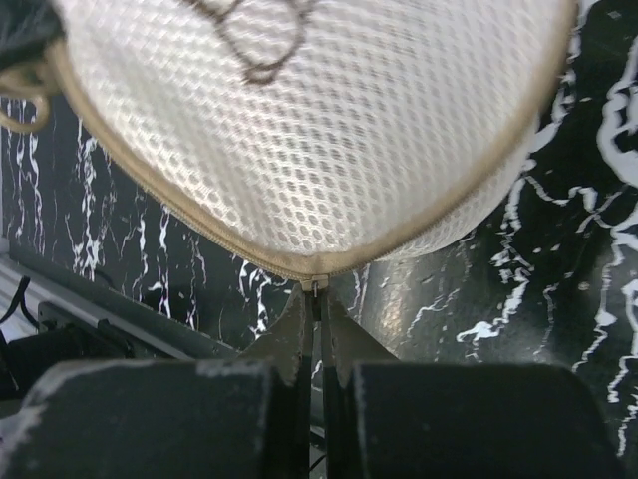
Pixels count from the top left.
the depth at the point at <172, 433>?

roughly 3.1cm

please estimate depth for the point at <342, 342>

roughly 8.9cm

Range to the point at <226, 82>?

roughly 11.6cm

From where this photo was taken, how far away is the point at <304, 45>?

roughly 11.5cm

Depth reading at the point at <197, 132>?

roughly 12.0cm

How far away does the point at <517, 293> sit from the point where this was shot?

roughly 20.4cm

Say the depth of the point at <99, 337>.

roughly 42.1cm

